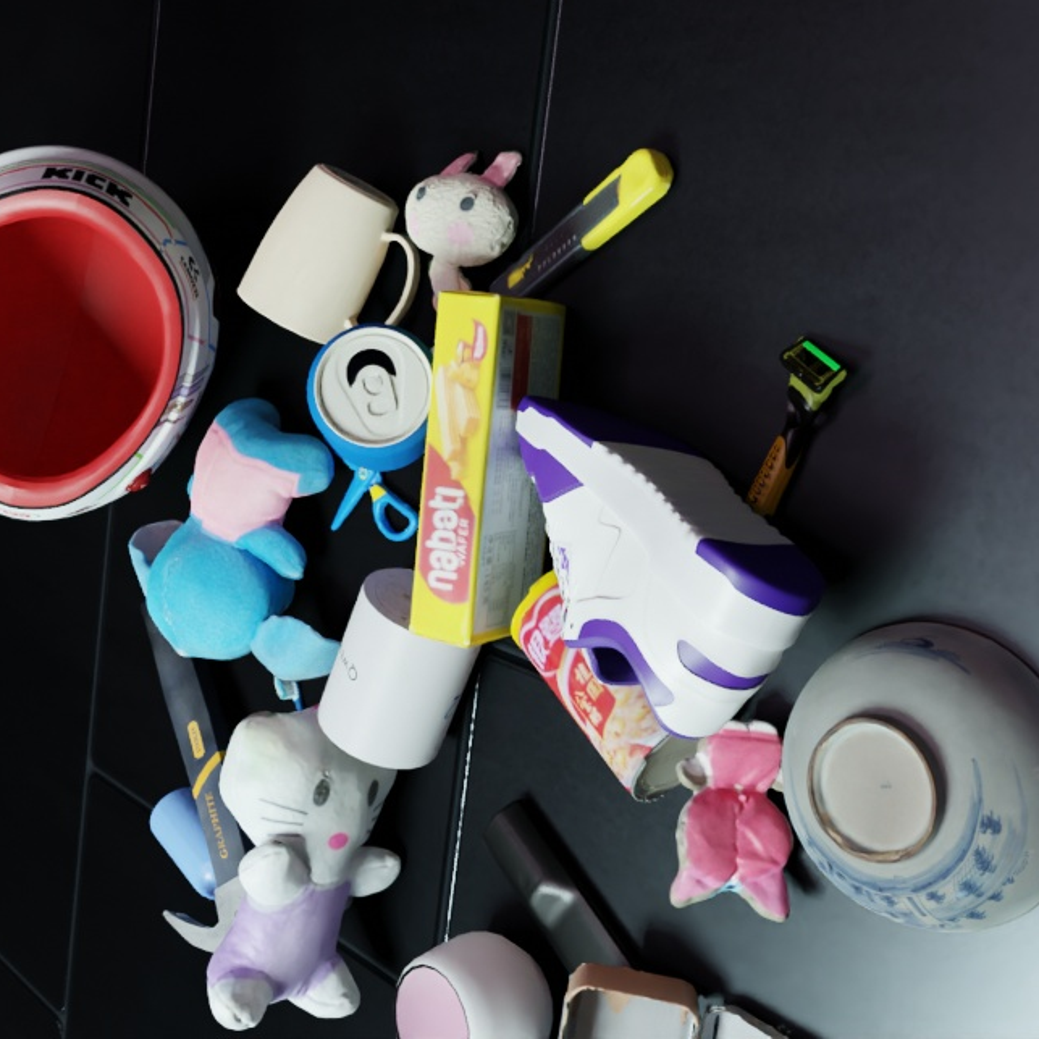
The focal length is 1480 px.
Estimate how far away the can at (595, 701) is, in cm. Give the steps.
Opposite edges: (522, 602), (678, 786)
Actual size ≈ 13.3 cm
Size in pixels = √((678 - 522)² + (786 - 602)²) = 241 px
Depth = focal length × actual size / size in pixels = 1480 × 13.3 / 241 = 81.7 cm
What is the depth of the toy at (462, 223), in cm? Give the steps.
Opposite edges: (462, 154), (462, 291)
Actual size ≈ 8.6 cm
Size in pixels = 291 - 154 = 137 px
Depth = focal length × actual size / size in pixels = 1480 × 8.6 / 137 = 92.9 cm
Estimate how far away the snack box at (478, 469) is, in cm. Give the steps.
Opposite edges: (501, 295), (469, 647)
Actual size ≈ 20.7 cm
Size in pixels = √((501 - 469)² + (647 - 295)²) = 353 px
Depth = focal length × actual size / size in pixels = 1480 × 20.7 / 353 = 86.8 cm
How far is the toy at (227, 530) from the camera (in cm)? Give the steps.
Opposite edges: (278, 416), (278, 694)
Actual size ≈ 20.2 cm
Size in pixels = 694 - 416 = 278 px
Depth = focal length × actual size / size in pixels = 1480 × 20.2 / 278 = 107.5 cm
